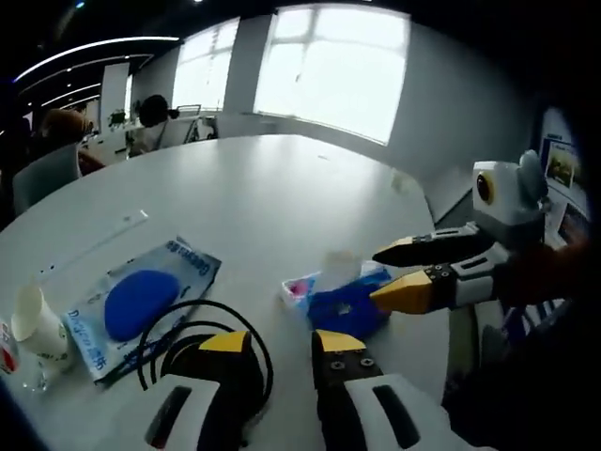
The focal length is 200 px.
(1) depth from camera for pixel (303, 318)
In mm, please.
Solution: 218 mm
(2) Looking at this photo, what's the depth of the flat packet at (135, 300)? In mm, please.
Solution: 179 mm
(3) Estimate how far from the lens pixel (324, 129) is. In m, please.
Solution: 1.996 m
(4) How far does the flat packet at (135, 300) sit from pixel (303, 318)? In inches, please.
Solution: 8.3 in
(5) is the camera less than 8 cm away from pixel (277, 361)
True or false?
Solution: false
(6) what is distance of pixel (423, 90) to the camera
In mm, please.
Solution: 1204 mm
